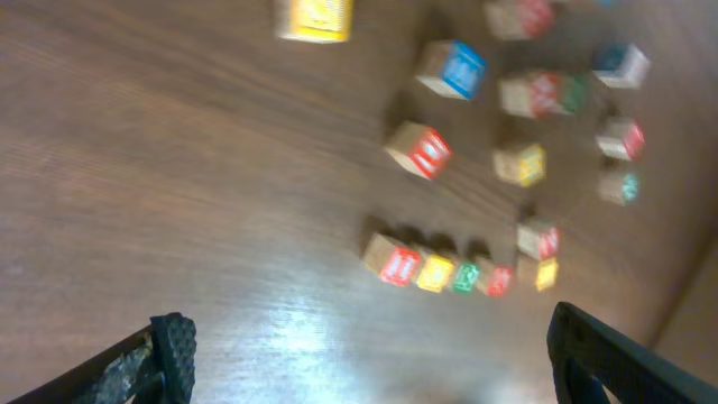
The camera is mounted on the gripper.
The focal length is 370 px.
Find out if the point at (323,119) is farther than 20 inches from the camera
No
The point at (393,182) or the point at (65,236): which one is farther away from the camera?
The point at (393,182)
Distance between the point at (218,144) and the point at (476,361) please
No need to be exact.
Approx. 16 inches
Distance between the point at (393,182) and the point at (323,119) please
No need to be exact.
Approx. 3 inches
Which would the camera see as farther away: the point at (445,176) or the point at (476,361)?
The point at (476,361)
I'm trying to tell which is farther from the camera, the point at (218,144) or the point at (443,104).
The point at (443,104)
